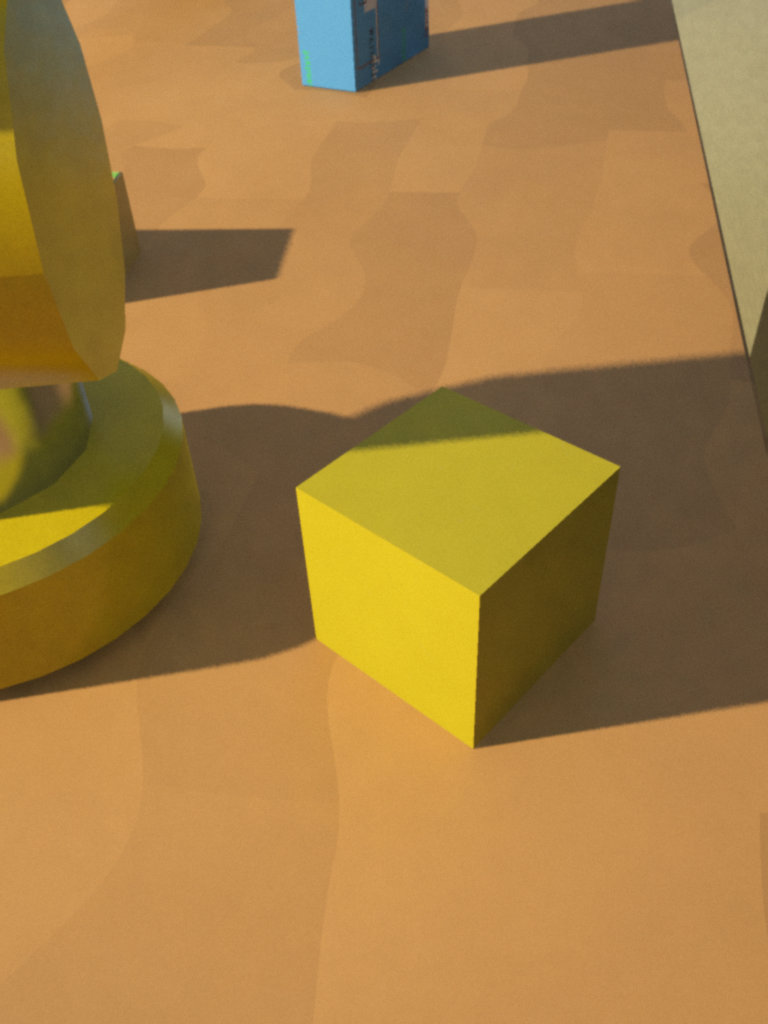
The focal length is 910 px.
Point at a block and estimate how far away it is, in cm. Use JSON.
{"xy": [457, 556], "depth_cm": 16.8}
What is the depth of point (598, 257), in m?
0.36
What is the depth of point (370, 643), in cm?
19.9
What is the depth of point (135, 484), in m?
0.21
